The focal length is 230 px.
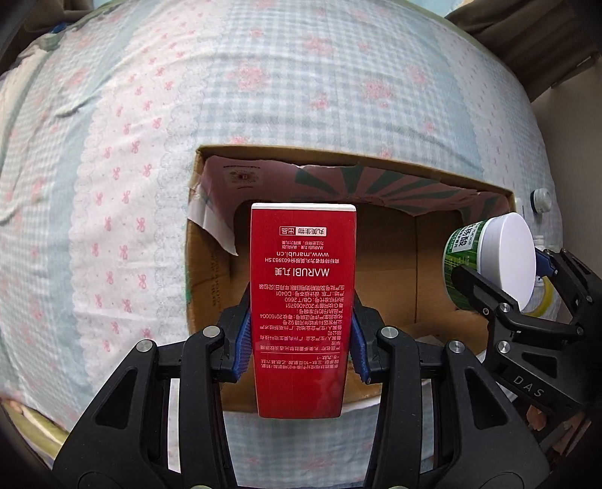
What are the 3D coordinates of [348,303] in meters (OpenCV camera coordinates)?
(0.019, 0.029, 0.087)

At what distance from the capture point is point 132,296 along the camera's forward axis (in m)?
0.20

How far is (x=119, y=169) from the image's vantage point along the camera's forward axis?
7.96 inches

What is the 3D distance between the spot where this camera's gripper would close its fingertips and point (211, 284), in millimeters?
66

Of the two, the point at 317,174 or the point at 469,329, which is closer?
the point at 317,174

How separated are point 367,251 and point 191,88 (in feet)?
0.94

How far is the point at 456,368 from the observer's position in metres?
0.05

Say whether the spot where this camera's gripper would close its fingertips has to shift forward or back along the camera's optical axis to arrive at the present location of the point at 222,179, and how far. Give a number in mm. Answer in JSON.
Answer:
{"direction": "forward", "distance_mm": 27}

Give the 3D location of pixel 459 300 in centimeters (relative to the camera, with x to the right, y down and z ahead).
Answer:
(11.2, 4.9, 13.0)

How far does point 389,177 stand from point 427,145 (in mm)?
166

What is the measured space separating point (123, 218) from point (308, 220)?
227mm

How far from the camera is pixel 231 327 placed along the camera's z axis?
3.17 inches

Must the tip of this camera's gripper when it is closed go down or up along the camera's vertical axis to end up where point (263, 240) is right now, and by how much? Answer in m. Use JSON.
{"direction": "up", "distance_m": 0.031}

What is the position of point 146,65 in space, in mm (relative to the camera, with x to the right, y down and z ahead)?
(-224, -241, 214)

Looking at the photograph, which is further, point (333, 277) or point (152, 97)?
point (152, 97)

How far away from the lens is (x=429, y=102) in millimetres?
279

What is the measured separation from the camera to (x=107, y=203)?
0.20 meters

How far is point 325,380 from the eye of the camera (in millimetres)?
85

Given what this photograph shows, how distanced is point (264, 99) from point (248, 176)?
0.13m

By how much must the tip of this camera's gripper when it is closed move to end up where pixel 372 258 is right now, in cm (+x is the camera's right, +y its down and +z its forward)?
(7.8, -0.5, 10.9)

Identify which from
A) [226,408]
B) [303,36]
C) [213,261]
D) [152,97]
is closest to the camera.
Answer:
[226,408]

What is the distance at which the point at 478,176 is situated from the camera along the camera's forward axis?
0.28 metres

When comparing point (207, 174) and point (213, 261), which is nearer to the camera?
point (207, 174)

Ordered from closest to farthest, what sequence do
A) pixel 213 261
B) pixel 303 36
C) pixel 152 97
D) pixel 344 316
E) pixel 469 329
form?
pixel 344 316 < pixel 213 261 < pixel 469 329 < pixel 152 97 < pixel 303 36

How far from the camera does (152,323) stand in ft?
0.65

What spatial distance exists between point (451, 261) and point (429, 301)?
14.2 cm

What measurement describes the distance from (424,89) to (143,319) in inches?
19.59
